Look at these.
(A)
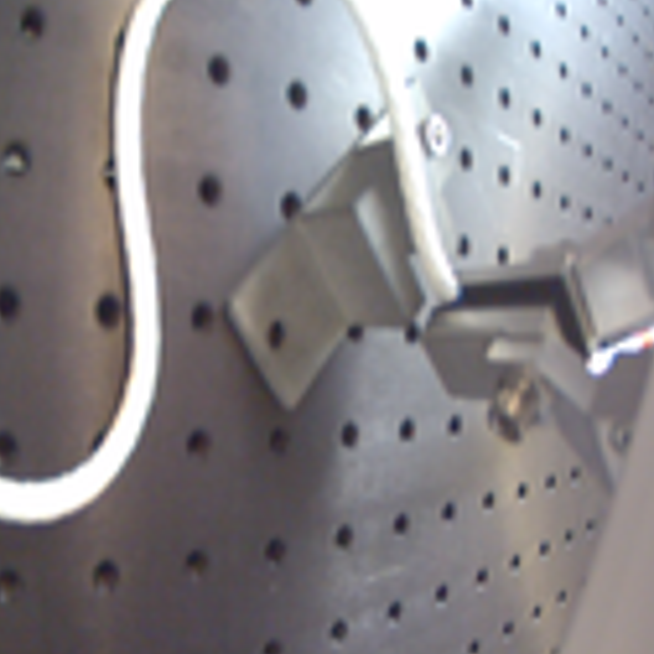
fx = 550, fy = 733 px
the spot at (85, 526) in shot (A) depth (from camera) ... 121 mm
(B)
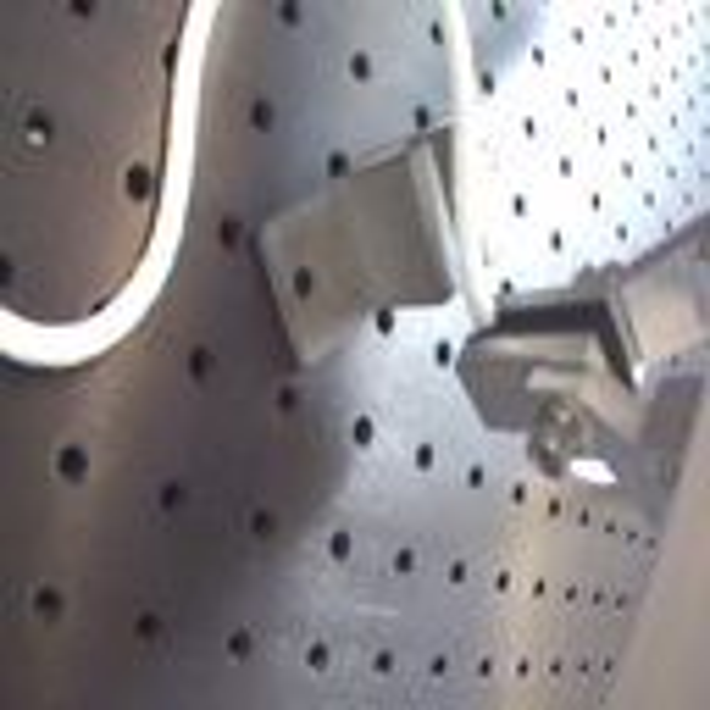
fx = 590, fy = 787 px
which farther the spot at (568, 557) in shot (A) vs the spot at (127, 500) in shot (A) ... the spot at (568, 557) in shot (A)
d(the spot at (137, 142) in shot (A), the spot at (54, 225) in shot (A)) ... 25 mm
